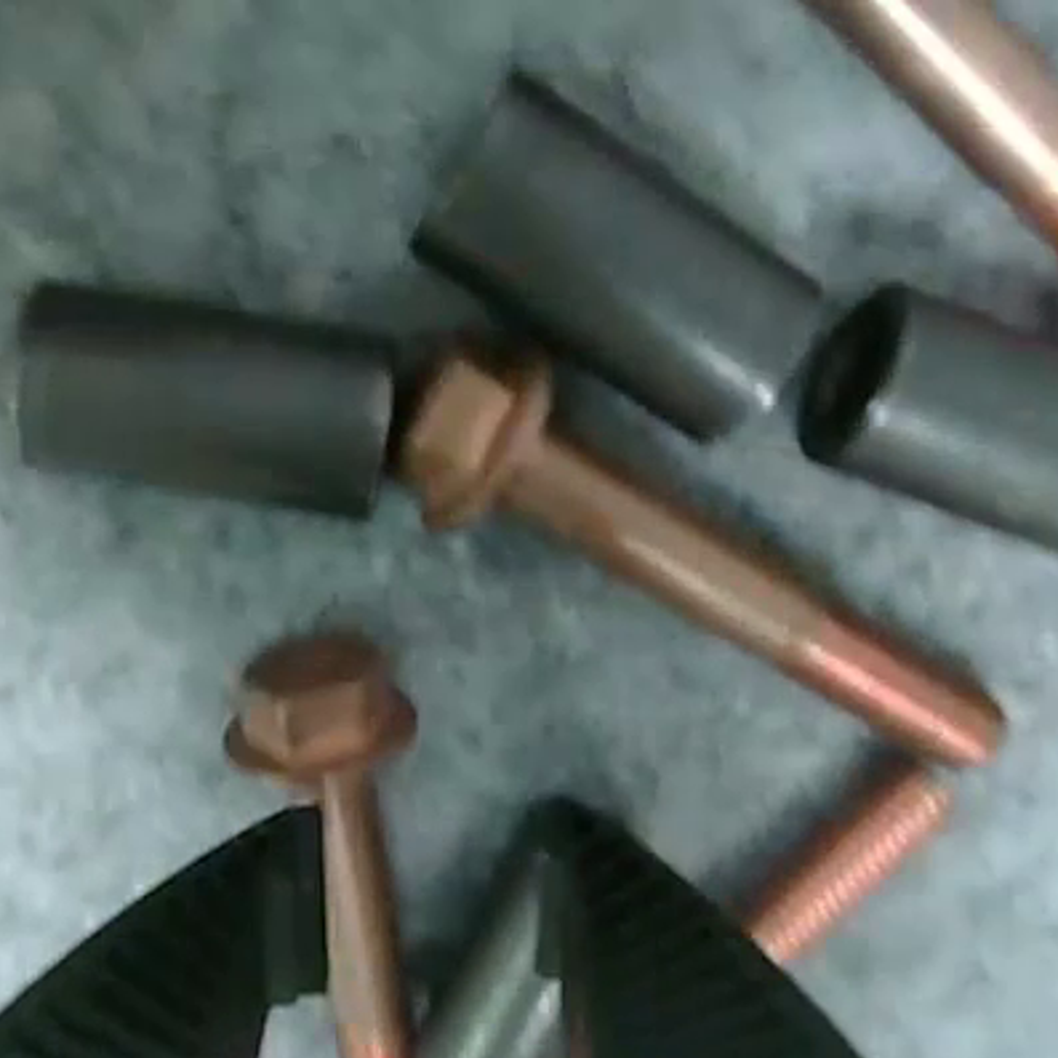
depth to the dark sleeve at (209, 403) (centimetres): 11
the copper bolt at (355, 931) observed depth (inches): 5
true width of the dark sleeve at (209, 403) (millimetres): 17
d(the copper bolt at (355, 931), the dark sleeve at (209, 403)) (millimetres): 63
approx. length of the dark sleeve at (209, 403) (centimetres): 3
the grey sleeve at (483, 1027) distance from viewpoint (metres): 0.14
